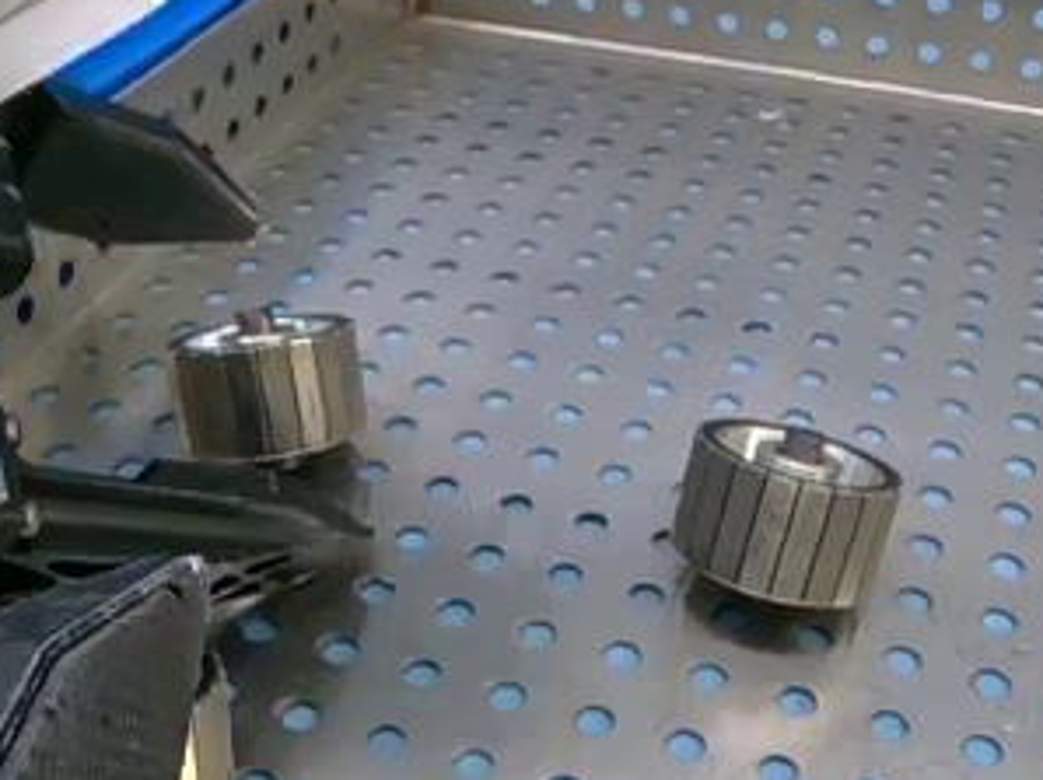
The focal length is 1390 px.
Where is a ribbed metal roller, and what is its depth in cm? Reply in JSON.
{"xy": [267, 379], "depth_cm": 25.6}
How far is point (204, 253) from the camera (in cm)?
33.6
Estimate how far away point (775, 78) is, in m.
0.418
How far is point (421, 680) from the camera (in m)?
0.237
